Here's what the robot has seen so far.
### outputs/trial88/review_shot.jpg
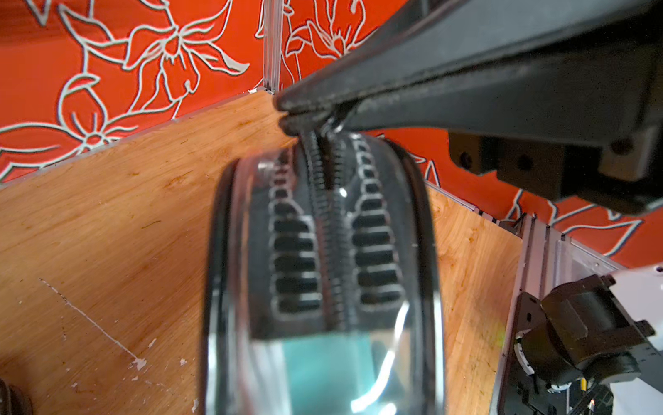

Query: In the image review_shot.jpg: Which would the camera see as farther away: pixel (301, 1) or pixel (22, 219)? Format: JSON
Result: {"value": "pixel (301, 1)"}
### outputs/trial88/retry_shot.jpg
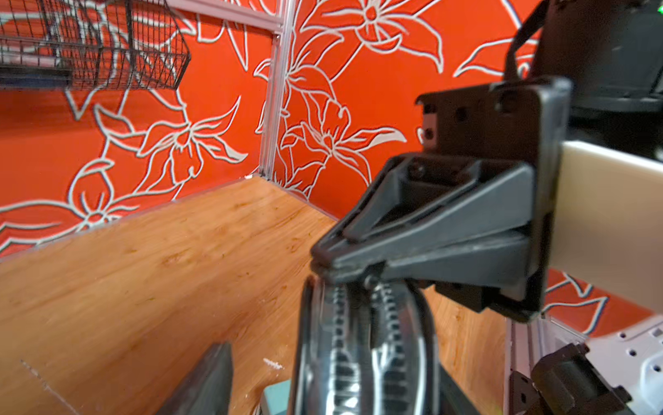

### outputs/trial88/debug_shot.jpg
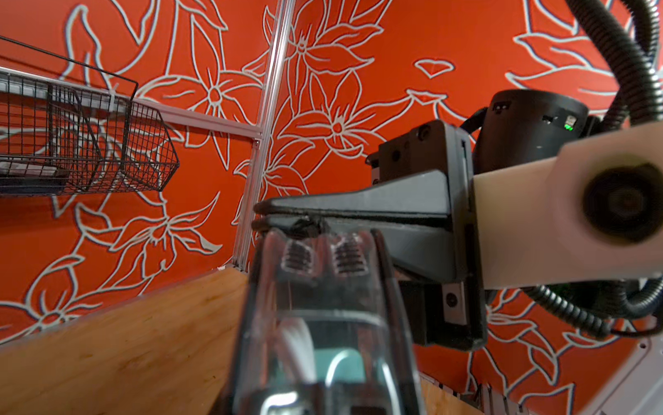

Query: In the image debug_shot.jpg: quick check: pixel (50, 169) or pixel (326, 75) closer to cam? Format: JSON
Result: {"value": "pixel (50, 169)"}
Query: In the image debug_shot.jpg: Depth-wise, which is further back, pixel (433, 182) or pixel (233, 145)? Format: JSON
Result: {"value": "pixel (233, 145)"}
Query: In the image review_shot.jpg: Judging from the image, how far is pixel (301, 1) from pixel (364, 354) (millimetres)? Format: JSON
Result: {"value_mm": 786}
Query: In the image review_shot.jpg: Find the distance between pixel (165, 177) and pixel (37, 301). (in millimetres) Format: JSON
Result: {"value_mm": 231}
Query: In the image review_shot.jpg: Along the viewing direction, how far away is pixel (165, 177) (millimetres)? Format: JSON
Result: {"value_mm": 485}
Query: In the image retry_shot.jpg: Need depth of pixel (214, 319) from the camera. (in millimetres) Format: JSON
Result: {"value_mm": 428}
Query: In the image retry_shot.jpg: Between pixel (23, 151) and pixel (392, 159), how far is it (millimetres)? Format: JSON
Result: {"value_mm": 574}
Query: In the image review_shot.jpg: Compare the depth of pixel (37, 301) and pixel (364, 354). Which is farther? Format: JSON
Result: {"value": "pixel (37, 301)"}
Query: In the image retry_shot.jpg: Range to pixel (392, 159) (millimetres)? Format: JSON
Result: {"value_mm": 148}
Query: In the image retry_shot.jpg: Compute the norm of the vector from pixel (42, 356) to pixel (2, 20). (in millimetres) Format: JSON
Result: {"value_mm": 397}
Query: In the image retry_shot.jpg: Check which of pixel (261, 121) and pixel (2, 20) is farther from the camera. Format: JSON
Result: {"value": "pixel (261, 121)"}
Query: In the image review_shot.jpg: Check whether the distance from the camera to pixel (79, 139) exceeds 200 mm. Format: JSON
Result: {"value": true}
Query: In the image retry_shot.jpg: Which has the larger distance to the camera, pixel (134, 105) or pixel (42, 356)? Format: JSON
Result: {"value": "pixel (134, 105)"}
